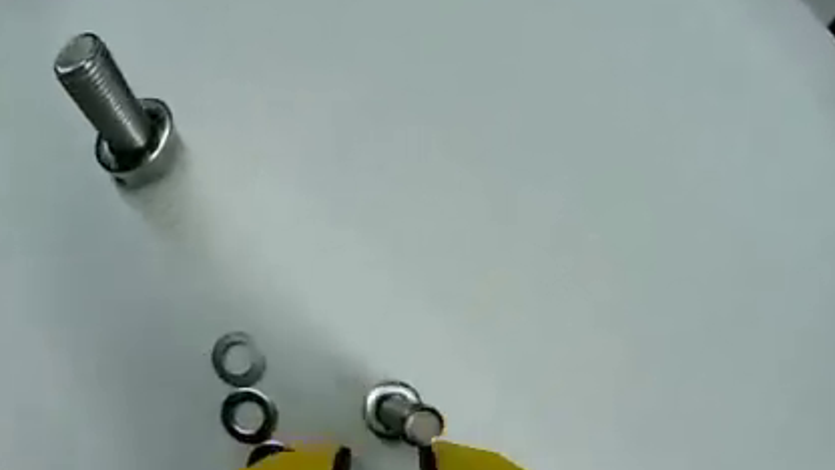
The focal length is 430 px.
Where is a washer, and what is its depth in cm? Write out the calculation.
Pixel: (229, 340)
Opposite edges: (222, 338), (254, 385)
Span in pixels = √((254 − 222)² + (385 − 338)²) = 57 px
Physical span ≈ 2.0 cm
Depth = focal length × physical span ÷ span in pixels = 430 × 2.0 ÷ 57 = 15.1 cm
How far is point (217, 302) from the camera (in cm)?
14.6
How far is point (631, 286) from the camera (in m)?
0.156
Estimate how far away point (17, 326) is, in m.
0.136
